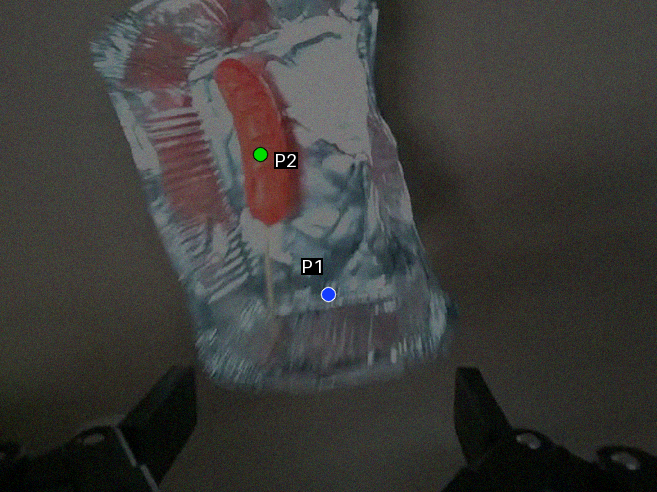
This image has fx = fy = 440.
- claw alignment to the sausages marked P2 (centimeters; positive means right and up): (-5, +8)
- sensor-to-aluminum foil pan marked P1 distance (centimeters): 28
